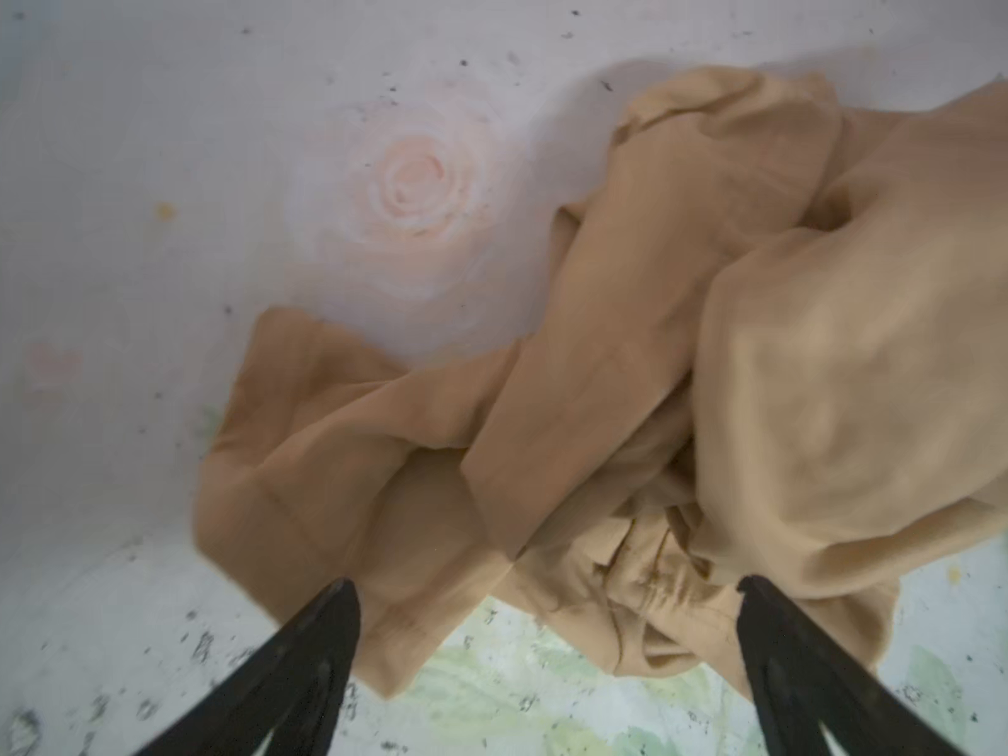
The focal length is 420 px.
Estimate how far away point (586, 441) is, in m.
0.106
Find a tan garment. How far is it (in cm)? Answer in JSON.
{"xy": [862, 295], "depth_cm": 8.7}
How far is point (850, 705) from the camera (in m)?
0.063
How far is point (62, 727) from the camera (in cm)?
13.9
